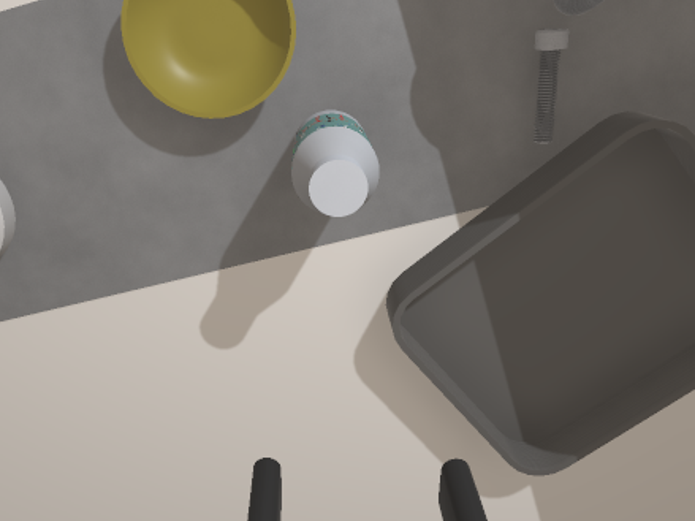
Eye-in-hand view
- How far is it from the fingertips to the bottle?
- 20.2 cm.
- State the lateral offset of the tray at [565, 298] with respect to the gripper tips.
- Right: 17.5 cm.
- How far away from the fingertips is the spot at [144, 254]?
- 33.5 cm.
